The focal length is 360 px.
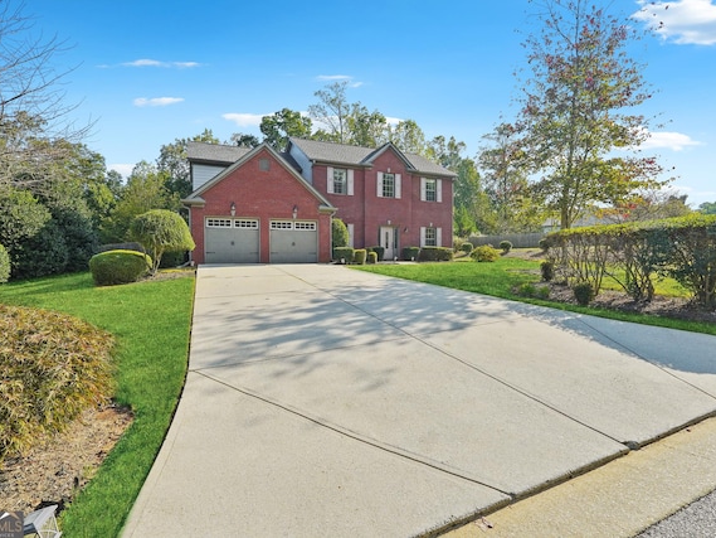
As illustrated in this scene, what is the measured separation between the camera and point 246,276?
1154cm

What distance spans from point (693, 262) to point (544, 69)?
10252mm

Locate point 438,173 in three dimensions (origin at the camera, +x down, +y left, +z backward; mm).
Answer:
(-6444, -5376, -24650)

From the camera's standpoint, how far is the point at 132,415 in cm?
297

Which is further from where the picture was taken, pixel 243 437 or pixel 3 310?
pixel 3 310

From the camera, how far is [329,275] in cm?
1209

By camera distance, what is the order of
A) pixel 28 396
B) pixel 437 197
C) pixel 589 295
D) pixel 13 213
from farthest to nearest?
pixel 437 197 → pixel 13 213 → pixel 589 295 → pixel 28 396

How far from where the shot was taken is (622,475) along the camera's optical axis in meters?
2.36

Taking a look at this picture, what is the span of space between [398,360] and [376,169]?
65.5ft

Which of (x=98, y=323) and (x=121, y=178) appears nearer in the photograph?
(x=98, y=323)

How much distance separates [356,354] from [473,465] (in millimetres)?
2118

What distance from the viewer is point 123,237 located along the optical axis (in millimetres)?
20331

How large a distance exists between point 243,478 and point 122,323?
4712 millimetres

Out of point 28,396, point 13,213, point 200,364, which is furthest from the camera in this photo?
point 13,213

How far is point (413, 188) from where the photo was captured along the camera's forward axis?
2436cm

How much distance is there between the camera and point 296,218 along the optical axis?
1817cm

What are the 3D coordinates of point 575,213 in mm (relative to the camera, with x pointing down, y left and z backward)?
(-2191, -8562, -14646)

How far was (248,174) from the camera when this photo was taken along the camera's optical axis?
17156 mm

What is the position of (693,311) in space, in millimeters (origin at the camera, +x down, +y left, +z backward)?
(773, -6080, -6807)

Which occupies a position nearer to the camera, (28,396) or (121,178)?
(28,396)

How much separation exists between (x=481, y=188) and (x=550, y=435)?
46599 millimetres

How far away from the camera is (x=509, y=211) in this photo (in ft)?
54.7

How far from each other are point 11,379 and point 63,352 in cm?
49
